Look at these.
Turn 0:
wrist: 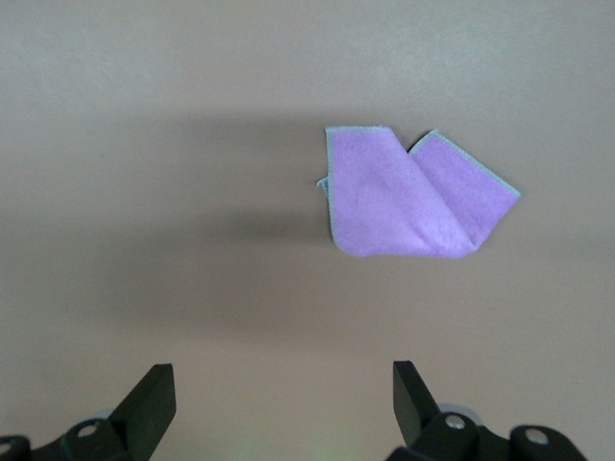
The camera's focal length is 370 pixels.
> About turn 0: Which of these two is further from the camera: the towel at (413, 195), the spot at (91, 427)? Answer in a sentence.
It would be the towel at (413, 195).
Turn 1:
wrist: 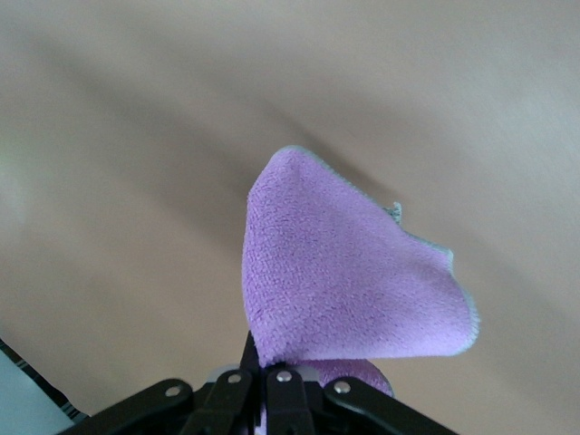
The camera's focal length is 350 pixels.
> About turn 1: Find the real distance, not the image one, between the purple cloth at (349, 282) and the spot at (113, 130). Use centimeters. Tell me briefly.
43.5 centimetres or so.
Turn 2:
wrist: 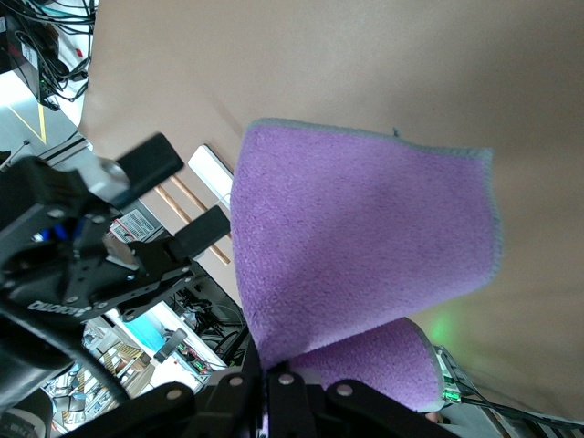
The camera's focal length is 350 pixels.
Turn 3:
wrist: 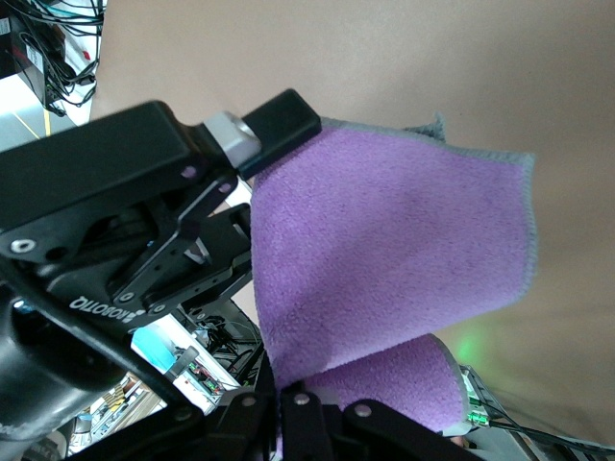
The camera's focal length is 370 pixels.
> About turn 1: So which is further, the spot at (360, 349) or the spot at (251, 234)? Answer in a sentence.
The spot at (251, 234) is more distant.
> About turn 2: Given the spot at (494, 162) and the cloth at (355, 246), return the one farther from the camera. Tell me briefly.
The spot at (494, 162).
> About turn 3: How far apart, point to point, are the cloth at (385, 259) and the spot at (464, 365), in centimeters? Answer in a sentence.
I'd say 72.0 centimetres.
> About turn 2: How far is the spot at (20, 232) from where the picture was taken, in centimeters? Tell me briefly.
Roughly 21.4 centimetres from the viewpoint.
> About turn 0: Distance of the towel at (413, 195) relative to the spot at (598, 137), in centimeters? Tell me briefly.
Estimated: 17.9 centimetres.
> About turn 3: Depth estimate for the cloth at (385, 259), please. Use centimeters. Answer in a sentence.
The cloth at (385, 259) sits about 13.7 centimetres away.
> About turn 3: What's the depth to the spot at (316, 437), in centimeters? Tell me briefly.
About 9.1 centimetres from the camera.
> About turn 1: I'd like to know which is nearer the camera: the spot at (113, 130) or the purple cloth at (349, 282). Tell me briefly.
Going with the purple cloth at (349, 282).
